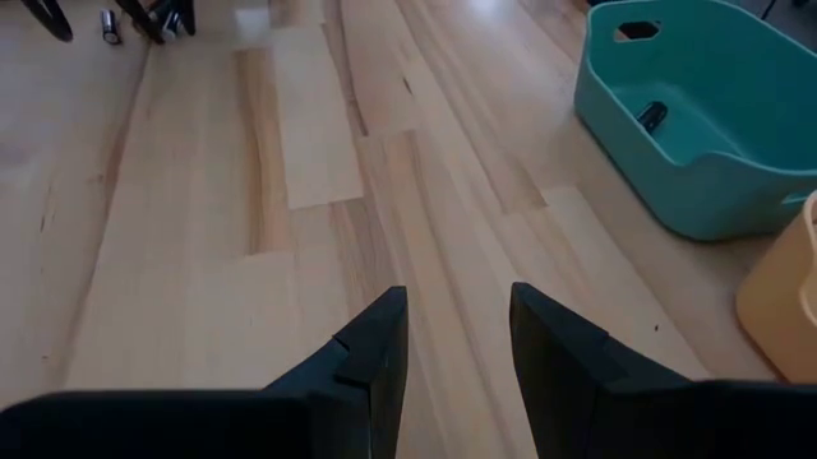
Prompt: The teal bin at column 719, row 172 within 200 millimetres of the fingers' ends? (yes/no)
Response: yes

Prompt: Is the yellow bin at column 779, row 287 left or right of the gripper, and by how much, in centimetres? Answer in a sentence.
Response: The TCP must translate sideways to align with the yellow bin at column 779, row 287, by 12.8 centimetres right.

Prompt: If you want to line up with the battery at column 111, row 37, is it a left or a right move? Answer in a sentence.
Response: Aligning the TCP with the battery at column 111, row 37 requires a shift to the left.

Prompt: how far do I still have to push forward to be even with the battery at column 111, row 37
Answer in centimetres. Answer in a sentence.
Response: Along the gripper's pointing direction, the battery at column 111, row 37 lies ahead of the fingertips by 26.1 centimetres.

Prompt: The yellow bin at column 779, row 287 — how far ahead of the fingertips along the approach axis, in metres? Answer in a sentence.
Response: Measured along the approach axis, the fingertips are short of the yellow bin at column 779, row 287 by 0.043 metres.

